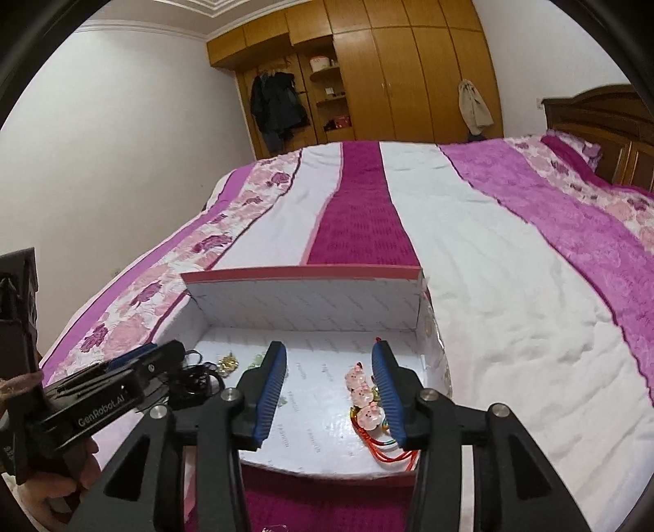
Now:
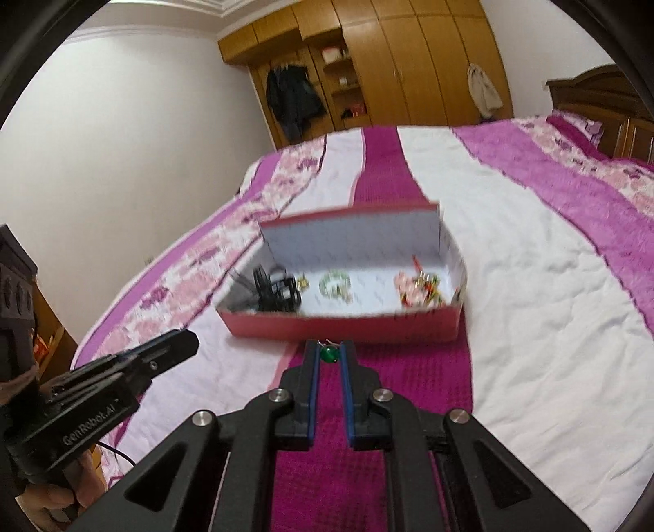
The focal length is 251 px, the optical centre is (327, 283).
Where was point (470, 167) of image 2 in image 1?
[459, 193]
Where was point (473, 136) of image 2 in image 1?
[463, 156]
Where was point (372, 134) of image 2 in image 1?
[352, 149]
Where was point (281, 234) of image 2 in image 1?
[210, 291]
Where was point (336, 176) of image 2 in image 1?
[305, 197]
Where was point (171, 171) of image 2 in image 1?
[144, 179]
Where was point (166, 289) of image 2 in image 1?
[106, 331]
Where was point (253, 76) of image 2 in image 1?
[239, 81]
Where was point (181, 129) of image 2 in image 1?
[158, 134]
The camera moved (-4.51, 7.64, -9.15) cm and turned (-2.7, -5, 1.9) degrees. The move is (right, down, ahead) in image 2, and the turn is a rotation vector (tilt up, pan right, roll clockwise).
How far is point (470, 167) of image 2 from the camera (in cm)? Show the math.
Same point in image 1: (459, 193)
Lens distortion: too large to triangulate
Estimated depth ≈ 63.2 cm
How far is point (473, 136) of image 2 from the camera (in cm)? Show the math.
Same point in image 1: (463, 156)
Lens distortion: too large to triangulate
Estimated depth ≈ 85.8 cm
